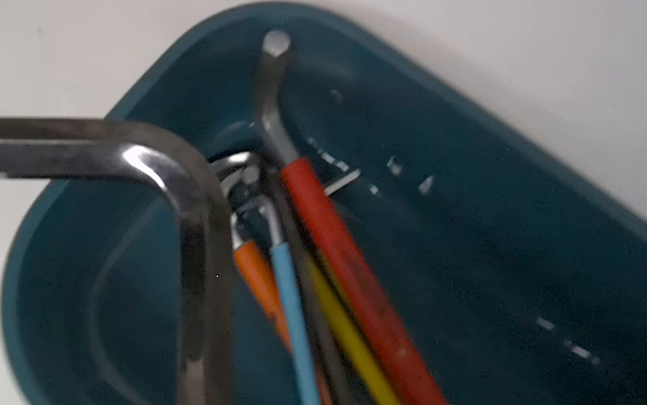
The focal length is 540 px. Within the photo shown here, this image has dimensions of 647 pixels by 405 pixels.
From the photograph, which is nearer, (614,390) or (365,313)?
(365,313)

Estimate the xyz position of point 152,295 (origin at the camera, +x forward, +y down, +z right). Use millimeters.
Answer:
(222, 37, -73)

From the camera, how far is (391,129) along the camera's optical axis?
242 mm

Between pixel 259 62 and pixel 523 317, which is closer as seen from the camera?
pixel 259 62

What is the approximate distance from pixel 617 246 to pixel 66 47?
9.64 inches

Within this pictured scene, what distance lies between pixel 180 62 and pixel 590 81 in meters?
0.208

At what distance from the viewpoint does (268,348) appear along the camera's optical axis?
227 millimetres

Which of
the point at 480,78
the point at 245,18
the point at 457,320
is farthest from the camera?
the point at 480,78

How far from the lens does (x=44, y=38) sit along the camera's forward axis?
0.251 m

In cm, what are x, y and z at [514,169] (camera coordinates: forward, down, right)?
(22.4, -1.1, 6.6)

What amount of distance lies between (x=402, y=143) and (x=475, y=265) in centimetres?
5.9

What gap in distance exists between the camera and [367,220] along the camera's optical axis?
0.835ft

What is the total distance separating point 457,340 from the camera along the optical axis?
0.246 meters

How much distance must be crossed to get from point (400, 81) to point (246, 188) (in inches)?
2.80

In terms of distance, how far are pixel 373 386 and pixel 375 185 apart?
0.278ft

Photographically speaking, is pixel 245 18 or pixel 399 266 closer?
pixel 245 18

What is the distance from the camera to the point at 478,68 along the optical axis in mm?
297

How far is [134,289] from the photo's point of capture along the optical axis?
22.0cm

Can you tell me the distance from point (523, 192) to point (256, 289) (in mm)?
106

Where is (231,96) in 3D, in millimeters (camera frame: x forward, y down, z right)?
(237, -43, -42)

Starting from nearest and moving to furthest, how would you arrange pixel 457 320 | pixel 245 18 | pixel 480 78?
pixel 245 18, pixel 457 320, pixel 480 78

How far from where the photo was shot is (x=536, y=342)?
25.3 centimetres

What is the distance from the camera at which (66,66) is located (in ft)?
0.816
